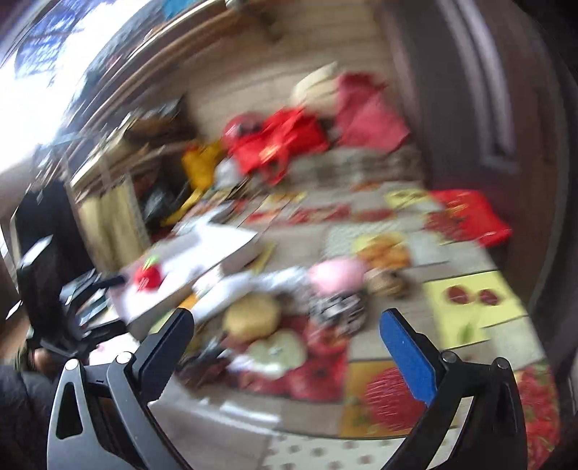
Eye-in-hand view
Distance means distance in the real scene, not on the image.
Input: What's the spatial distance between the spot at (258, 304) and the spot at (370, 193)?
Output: About 51.8 cm apart.
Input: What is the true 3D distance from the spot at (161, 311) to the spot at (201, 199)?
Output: ~91.2 cm
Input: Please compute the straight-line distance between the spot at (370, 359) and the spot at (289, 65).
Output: Somewhere around 129.5 cm.
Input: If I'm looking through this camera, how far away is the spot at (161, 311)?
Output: I'd estimate 28.6 cm.
